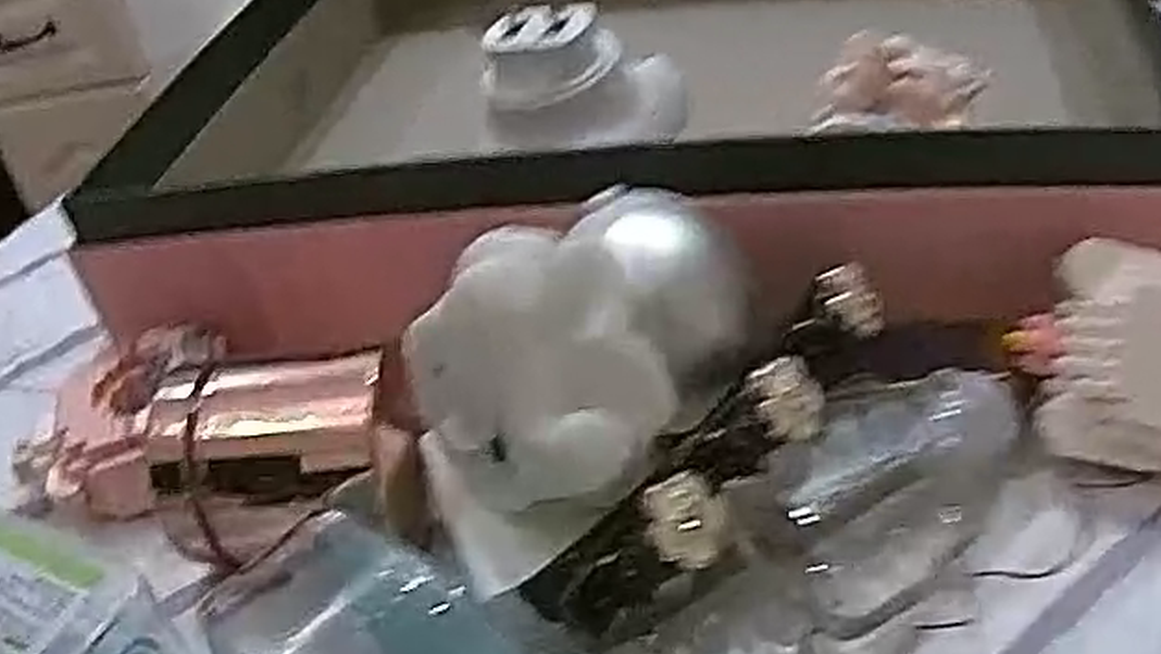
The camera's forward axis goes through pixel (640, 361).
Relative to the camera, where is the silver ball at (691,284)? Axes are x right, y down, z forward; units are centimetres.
[1.3, -1.9, 20.8]
